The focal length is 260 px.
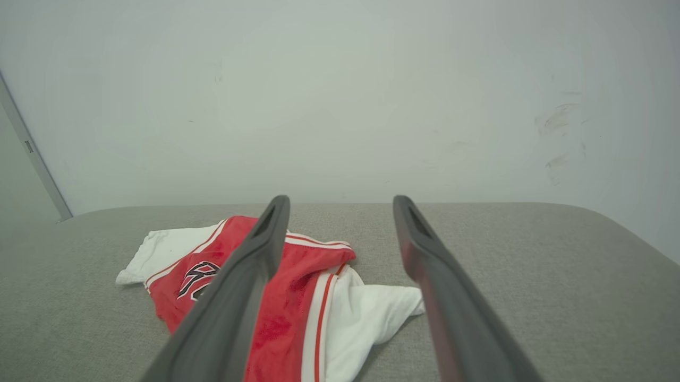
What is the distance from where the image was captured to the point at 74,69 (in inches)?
26.23

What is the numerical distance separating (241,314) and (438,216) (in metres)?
0.399

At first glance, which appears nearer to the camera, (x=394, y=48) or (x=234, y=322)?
(x=234, y=322)

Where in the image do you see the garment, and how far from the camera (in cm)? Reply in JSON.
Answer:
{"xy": [298, 297], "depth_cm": 23.5}

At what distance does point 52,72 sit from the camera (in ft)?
2.233

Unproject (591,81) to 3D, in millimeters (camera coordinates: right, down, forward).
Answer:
(506, -213, 491)

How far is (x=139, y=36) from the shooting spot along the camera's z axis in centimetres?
60.6

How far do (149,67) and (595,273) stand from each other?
36.67 inches

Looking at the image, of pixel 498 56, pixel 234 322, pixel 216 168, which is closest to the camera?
pixel 234 322

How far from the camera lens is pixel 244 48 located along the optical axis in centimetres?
57.8

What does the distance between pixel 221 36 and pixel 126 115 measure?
366mm

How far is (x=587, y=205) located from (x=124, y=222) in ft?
3.324

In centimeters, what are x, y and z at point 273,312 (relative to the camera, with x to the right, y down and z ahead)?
(-5.5, 10.6, 21.9)

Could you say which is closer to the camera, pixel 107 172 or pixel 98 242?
pixel 98 242

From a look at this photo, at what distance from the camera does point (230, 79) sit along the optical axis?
2.002 feet

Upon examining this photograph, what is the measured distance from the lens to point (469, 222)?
0.396m

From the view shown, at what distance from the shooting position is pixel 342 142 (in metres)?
0.624

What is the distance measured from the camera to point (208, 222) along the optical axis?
46.6 centimetres
